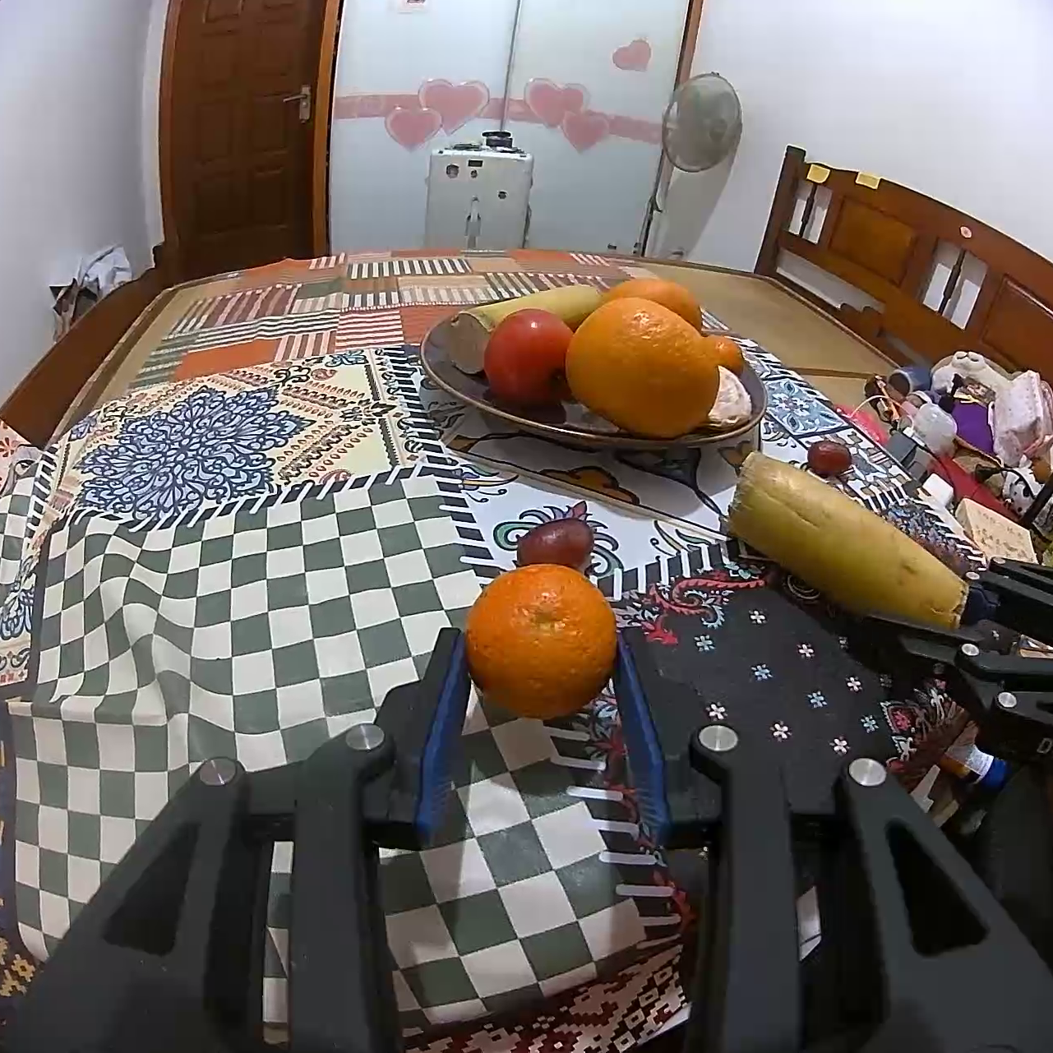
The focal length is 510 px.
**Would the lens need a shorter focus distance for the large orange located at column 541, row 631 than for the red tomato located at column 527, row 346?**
yes

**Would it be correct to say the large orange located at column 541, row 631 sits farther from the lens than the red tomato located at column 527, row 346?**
no

